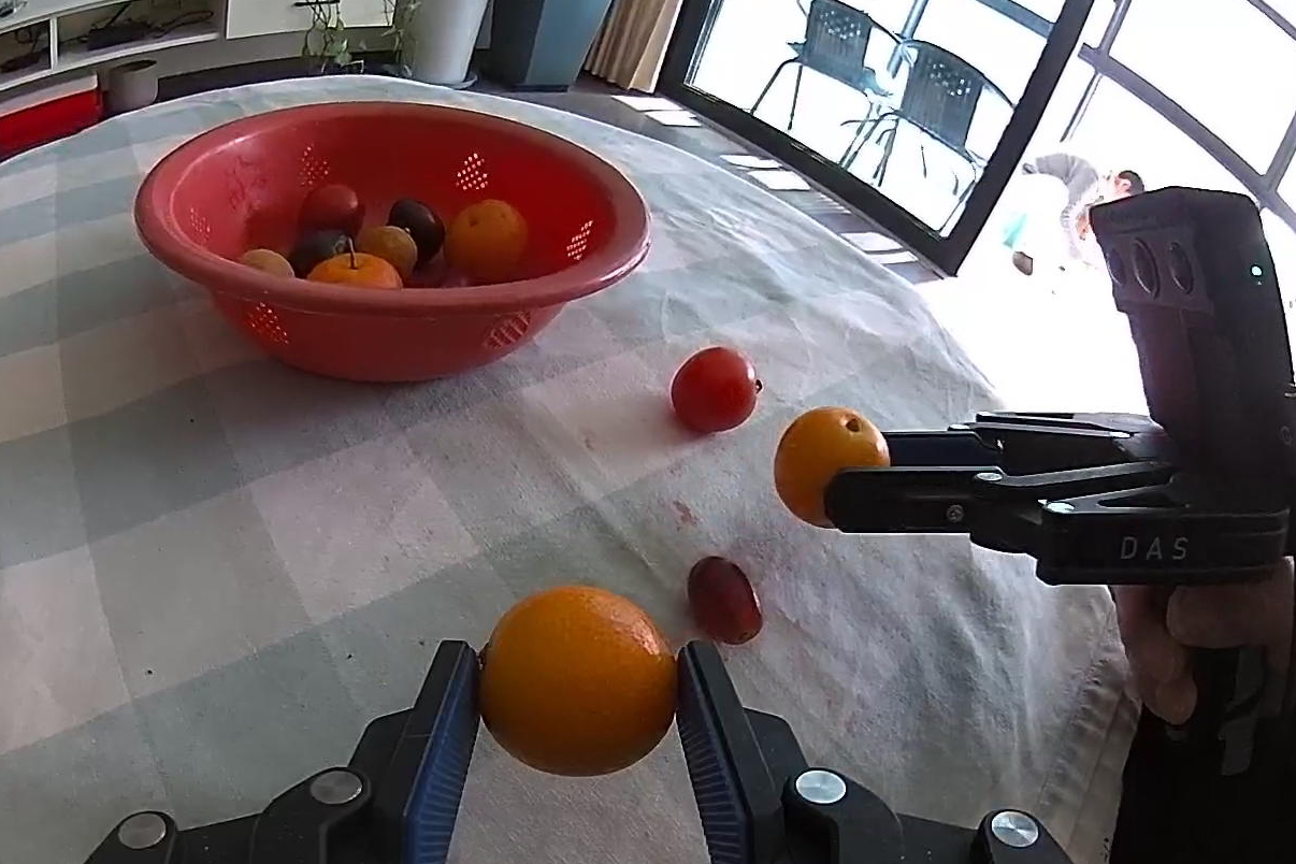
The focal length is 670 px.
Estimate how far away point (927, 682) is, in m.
0.198
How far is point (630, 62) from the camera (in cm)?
223.3
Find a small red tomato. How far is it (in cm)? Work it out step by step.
Position in the image: (713, 392)
Endpoints: (679, 417), (750, 364)
Apparent span = sqrt((750 - 679)**2 + (417 - 364)**2) = 89 px
Actual span ~ 3.5 cm
Distance = focal length * actual span / apparent span = 670 * 3.5 / 89 = 26.3 cm
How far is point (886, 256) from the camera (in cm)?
180.1
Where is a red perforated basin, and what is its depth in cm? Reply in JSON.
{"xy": [229, 193], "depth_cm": 23.6}
